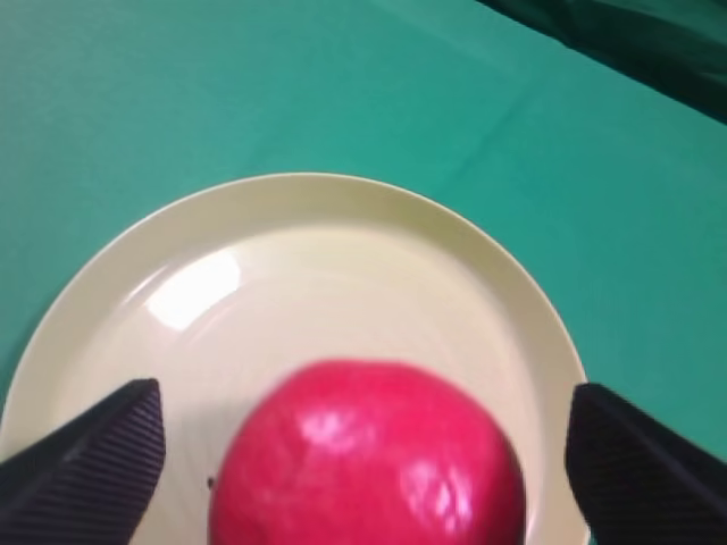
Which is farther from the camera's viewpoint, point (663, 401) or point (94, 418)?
point (663, 401)

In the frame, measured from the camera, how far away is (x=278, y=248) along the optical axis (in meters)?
0.231

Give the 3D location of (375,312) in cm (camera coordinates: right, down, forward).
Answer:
(0.5, 1.9, 21.9)

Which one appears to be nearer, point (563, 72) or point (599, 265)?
point (599, 265)

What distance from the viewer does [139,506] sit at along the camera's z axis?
109 mm

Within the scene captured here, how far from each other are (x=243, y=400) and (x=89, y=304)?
64 millimetres

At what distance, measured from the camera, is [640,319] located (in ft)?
0.764

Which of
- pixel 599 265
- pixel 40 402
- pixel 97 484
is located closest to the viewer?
pixel 97 484

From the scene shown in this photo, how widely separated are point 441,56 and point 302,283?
17.2cm

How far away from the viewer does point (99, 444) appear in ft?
0.304

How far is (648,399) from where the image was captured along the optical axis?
21.4cm

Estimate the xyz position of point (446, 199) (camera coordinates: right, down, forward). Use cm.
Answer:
(3.9, -3.0, 26.0)

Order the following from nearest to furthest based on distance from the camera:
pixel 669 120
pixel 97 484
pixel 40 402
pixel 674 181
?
pixel 97 484, pixel 40 402, pixel 674 181, pixel 669 120

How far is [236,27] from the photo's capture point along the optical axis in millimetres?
318

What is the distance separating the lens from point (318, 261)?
230mm

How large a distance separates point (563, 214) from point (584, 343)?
0.066 m

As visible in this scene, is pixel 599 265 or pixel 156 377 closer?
pixel 156 377

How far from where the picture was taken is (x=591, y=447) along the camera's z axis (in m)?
0.109

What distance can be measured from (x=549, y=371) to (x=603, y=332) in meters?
0.040

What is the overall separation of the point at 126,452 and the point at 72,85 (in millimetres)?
238

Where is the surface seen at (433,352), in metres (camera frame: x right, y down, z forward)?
(0.027, 0.034, 0.212)

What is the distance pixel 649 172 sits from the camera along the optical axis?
282mm
